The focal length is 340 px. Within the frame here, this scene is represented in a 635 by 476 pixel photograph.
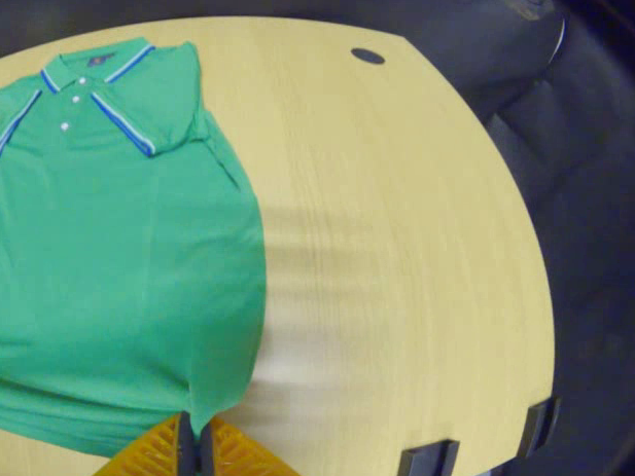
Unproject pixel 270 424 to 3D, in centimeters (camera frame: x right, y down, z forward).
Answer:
(-2.4, 15.3, 20.6)

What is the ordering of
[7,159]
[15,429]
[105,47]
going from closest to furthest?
[15,429]
[7,159]
[105,47]

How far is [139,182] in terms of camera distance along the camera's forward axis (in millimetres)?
261

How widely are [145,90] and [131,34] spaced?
0.24 meters

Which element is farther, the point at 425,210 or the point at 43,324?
the point at 425,210

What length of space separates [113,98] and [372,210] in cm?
32.1

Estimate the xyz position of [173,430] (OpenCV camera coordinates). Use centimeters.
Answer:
(-5.2, 8.9, 10.3)

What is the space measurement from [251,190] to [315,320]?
13.5 cm

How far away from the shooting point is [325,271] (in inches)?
10.55

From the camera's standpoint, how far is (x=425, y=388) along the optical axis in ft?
0.82

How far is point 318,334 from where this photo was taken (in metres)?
0.24

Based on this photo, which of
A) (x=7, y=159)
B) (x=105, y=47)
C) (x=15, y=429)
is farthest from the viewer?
(x=105, y=47)

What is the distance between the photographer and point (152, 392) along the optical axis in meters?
0.18

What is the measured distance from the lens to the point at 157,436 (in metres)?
0.10

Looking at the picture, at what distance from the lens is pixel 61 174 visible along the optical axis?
245 millimetres

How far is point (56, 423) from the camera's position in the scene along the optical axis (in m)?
0.15

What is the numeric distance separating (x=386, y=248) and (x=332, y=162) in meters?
0.11

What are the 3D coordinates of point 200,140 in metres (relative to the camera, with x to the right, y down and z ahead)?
(-0.107, -0.111, 0.297)

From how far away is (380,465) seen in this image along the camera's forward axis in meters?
0.21

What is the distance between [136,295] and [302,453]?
193 mm

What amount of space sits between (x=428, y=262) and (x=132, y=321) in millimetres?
262

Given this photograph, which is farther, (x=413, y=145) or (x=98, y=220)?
(x=413, y=145)

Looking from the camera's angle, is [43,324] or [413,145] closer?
[43,324]
